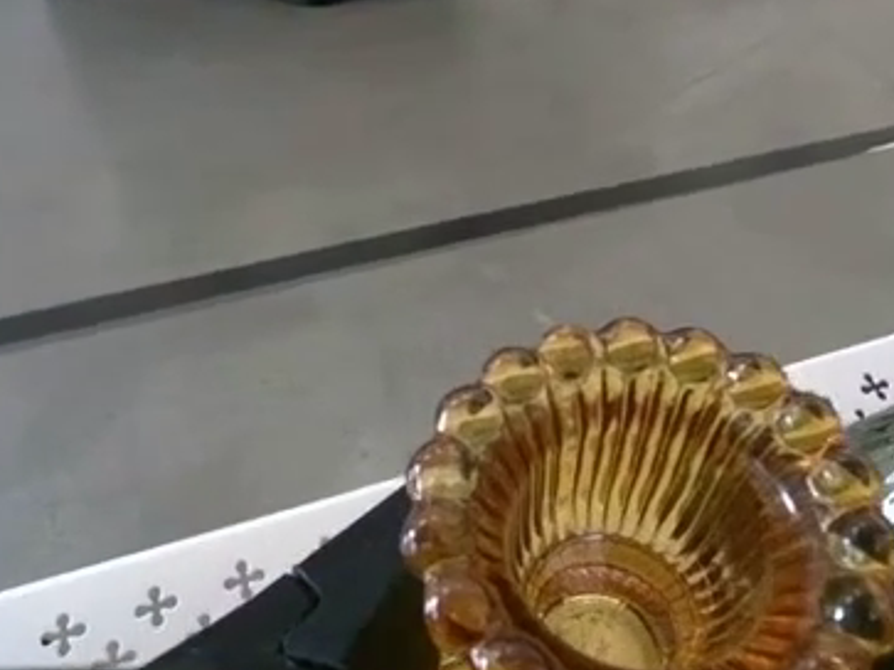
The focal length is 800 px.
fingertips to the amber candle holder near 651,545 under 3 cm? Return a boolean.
true
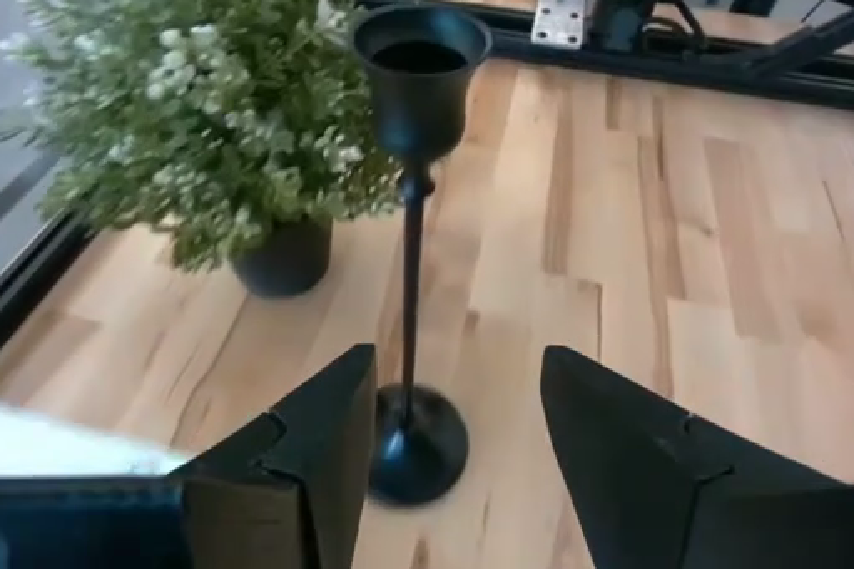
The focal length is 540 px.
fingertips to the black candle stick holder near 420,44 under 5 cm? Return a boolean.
false
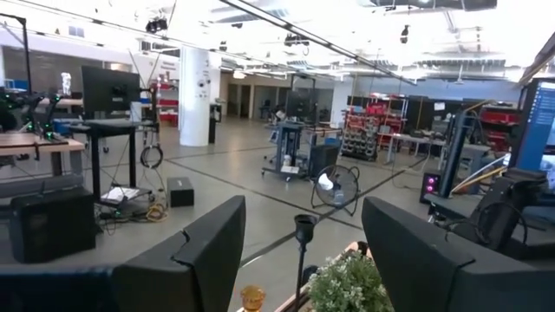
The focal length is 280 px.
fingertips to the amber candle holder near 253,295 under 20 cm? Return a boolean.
false
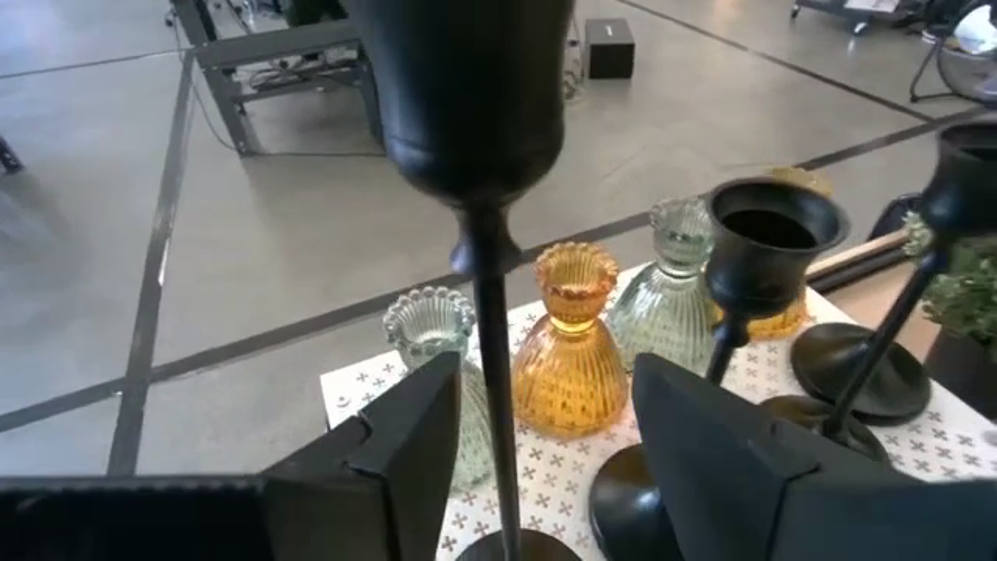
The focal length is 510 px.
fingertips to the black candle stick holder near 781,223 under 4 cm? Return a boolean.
false
